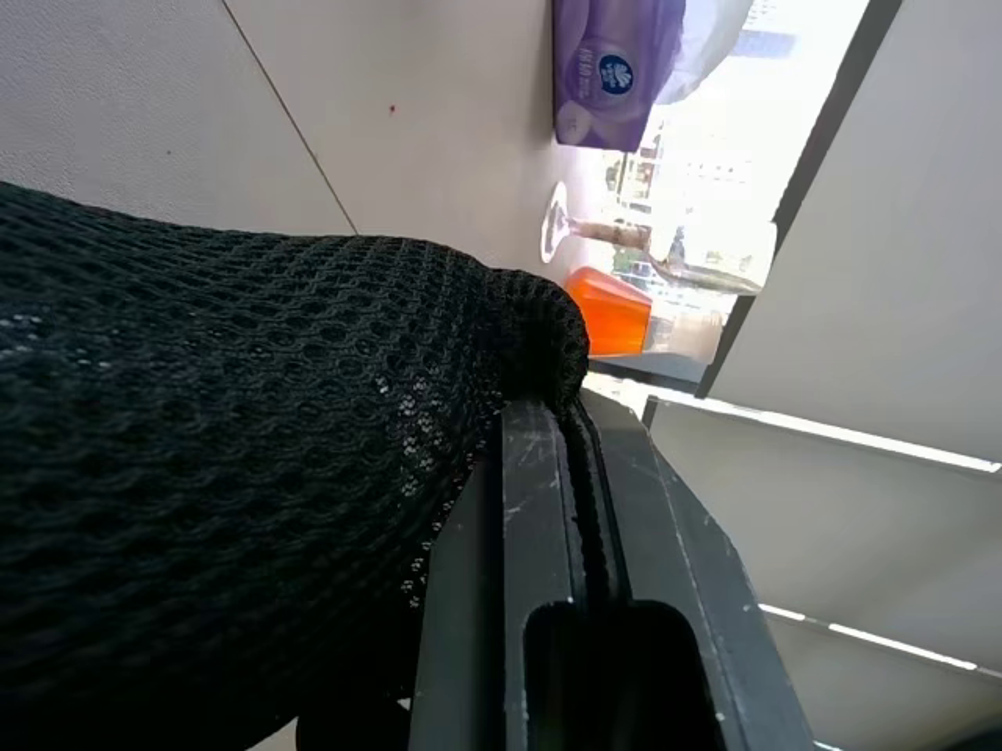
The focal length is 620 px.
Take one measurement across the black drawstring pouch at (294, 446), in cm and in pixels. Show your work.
Real size ≈ 6.3 cm
Endpoints: (294, 237), (294, 715)
Size in the image = 715 − 237 = 478 px
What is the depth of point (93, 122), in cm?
10.7
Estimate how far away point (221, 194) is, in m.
0.140
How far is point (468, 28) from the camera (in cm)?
25.1
